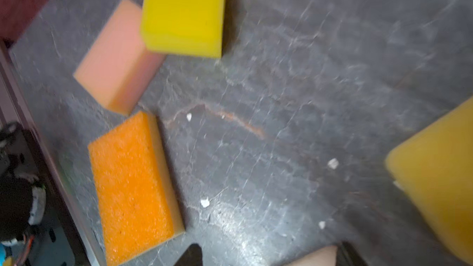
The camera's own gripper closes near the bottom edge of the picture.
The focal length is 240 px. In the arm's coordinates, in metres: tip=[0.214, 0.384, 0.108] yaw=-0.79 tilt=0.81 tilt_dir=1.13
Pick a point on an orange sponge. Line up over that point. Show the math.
Orange sponge: at (141, 220)
Spot straight below the gripper: (303, 228)
Gap right in the picture ~ -0.136 m
Gap up in the picture ~ 0.004 m
Picture right, in the arm's axes = (cos(yaw), sin(yaw)) = (cos(-0.79), sin(-0.79)) = (0.704, -0.710)
Picture up, in the arm's axes = (-sin(yaw), cos(yaw)) = (0.710, 0.704)
Move = gap right * picture right + gap up * picture up = -0.136 * (0.704, -0.710) + 0.004 * (0.710, 0.704) = (-0.093, 0.099) m
New position = tip + move = (0.214, 0.384) + (-0.093, 0.099) = (0.121, 0.483) m
Distance to move = sqrt((-0.093)**2 + 0.099**2) = 0.136 m
Lined up to begin with (within 0.02 m)? 0.136 >= 0.02, so no
